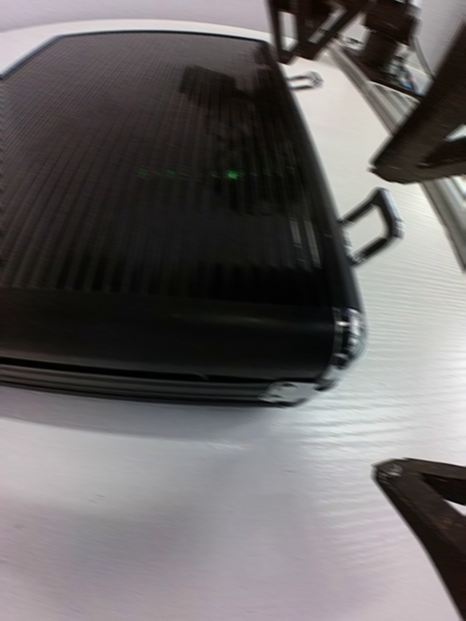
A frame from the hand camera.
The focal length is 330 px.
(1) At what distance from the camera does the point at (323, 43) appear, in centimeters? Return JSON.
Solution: {"answer_cm": 18.9}
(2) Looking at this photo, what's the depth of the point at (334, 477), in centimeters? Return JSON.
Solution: {"answer_cm": 12.7}
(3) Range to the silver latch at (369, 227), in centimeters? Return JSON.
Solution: {"answer_cm": 20.7}
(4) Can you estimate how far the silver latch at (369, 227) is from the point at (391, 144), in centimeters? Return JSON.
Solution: {"answer_cm": 14.1}
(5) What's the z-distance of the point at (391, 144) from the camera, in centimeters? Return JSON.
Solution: {"answer_cm": 7.6}
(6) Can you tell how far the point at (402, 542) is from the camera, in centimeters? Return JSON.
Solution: {"answer_cm": 11.4}
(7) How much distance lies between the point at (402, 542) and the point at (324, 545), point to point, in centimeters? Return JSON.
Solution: {"answer_cm": 4.1}
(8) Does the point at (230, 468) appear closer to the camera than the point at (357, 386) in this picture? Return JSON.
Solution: {"answer": true}
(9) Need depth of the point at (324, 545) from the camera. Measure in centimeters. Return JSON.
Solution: {"answer_cm": 11.1}
